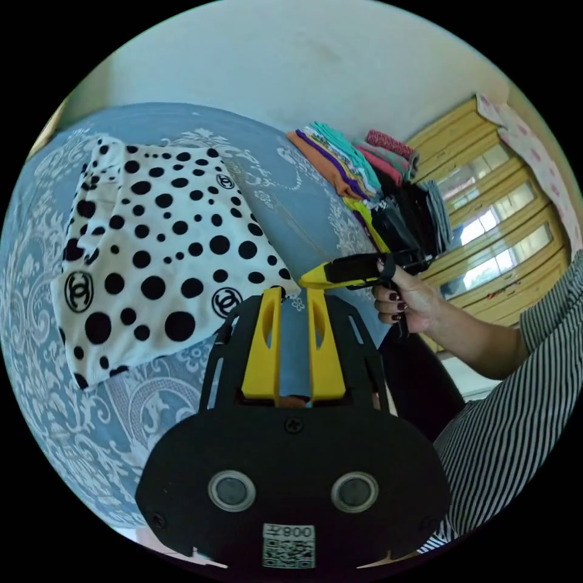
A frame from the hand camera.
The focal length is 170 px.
Let me know the depth of the point at (177,166).
A. 8.2 centimeters B. 14.6 centimeters C. 4.6 centimeters D. 26.0 centimeters
D
What distance is the point at (183,226) from the camera at?
A. 51.0 centimeters B. 25.0 centimeters
B
nearer the camera? the point at (196,334) or the point at (346,207)
A. the point at (196,334) B. the point at (346,207)
A
